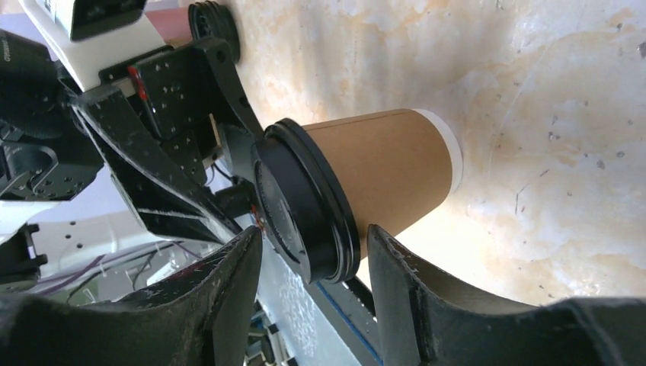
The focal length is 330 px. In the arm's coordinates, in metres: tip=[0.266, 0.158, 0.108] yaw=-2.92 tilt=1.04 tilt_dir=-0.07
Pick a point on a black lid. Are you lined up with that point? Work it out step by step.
Black lid: pixel (312, 232)
Spot straight below the gripper: (425, 184)
Gap right in the image ≈ 0.005 m (as if seen from straight overhead; perspective puts the point's pixel left of the landing spot)
Gap up in the image ≈ 0.004 m
Image right, in the arm's axes = (cos(yaw), sin(yaw)) = (cos(-2.92), sin(-2.92)) = (-0.976, -0.220)
Image up, in the arm's axes = (-sin(yaw), cos(yaw)) = (0.220, -0.976)
Move = gap right · image right + gap up · image up = 0.005 · (-0.976, -0.220) + 0.004 · (0.220, -0.976) = (-0.004, -0.005) m
New position = tip + move = (0.266, 0.158) + (-0.004, -0.005) = (0.262, 0.153) m
Length of the move = √((-0.004)² + (-0.005)²) = 0.006 m
Lined up (within 0.02 m)? 0.006 < 0.02, so yes
